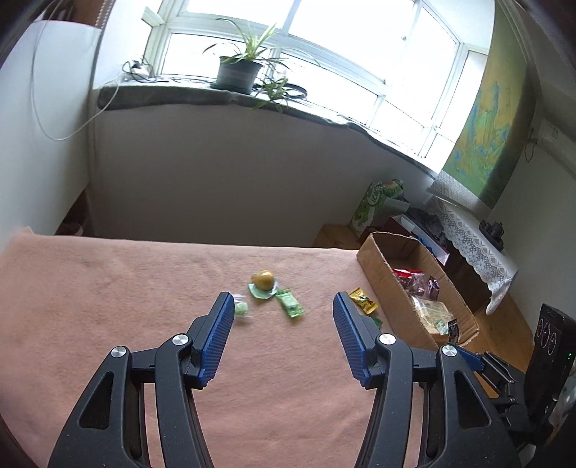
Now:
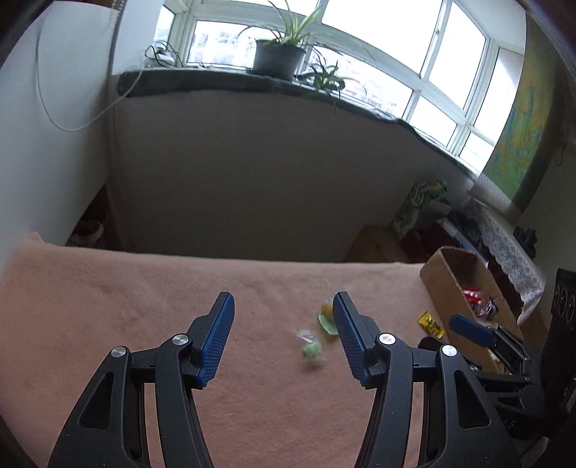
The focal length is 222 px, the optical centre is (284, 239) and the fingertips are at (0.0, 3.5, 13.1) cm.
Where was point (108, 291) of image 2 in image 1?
[90, 266]
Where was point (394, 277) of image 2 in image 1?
[327, 259]
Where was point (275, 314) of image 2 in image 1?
[213, 282]
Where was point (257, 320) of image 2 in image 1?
[199, 286]
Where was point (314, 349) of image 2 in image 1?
[241, 308]
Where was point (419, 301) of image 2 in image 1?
[353, 280]
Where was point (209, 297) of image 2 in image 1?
[163, 269]
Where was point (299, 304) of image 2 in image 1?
[234, 275]
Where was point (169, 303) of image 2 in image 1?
[134, 273]
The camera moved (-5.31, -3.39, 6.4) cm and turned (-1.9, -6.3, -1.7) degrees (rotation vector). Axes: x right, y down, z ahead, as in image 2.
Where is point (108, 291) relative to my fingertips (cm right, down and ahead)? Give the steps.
Match in image 1: (90, 266)
Lens distortion: too large to triangulate
Estimated depth ≈ 17.3 cm
Right of the camera ≈ -18.4 cm
Down from the camera ≈ 5.5 cm
Offset = (right, down, depth) − fingertips = (-18.4, 5.5, 17.3) − (0.0, 3.5, 13.1) = (-18.4, 2.0, 4.2) cm
Between the fingers? no
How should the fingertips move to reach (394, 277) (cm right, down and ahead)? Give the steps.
Match in image 1: (327, 259)
Lens distortion: too large to triangulate
Estimated depth ≈ 30.9 cm
Right of the camera ≈ 17.0 cm
Down from the camera ≈ 5.9 cm
Offset = (right, down, depth) − fingertips = (17.0, 5.9, 30.9) − (0.0, 3.5, 13.1) = (17.0, 2.4, 17.8) cm
Between the fingers? no
